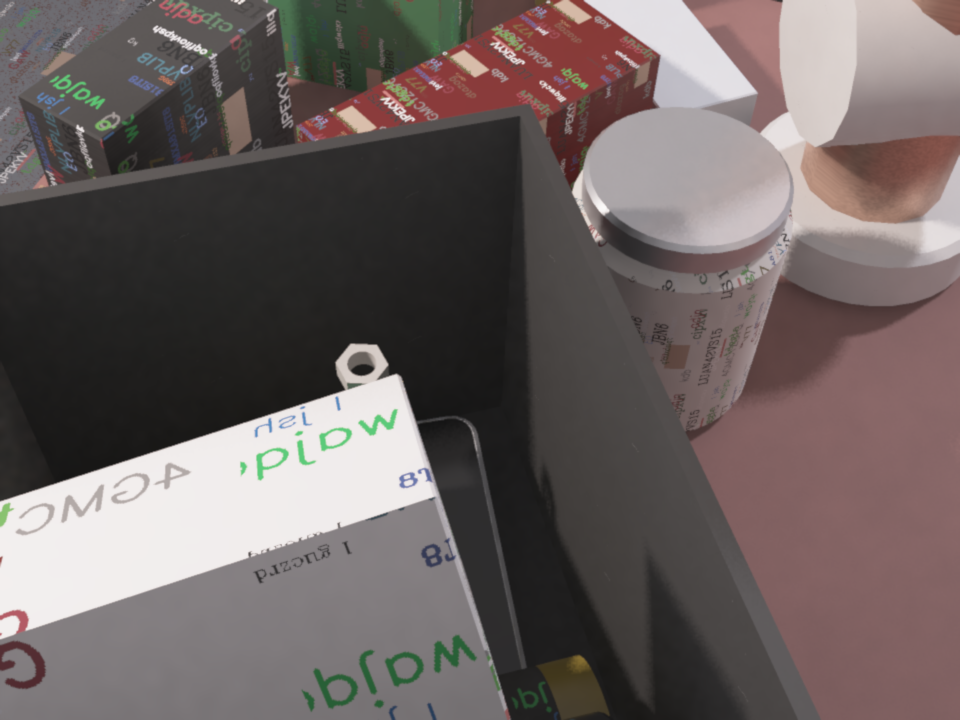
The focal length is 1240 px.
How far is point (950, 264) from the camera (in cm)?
58.3
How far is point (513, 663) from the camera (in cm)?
44.1
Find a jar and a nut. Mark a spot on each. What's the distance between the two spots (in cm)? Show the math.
Jar: pixel (691, 243), depth ≈ 45.6 cm
Nut: pixel (361, 357), depth ≈ 44.4 cm
Difference in the image plane ≈ 12.7 cm
Depth difference = 45.6 - 44.4 = 1.2 cm
Straight-line distance = √(difference in the image plane² + depth difference²) = √(12.7² + 1.2²) = 12.8 cm
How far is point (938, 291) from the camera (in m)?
0.598
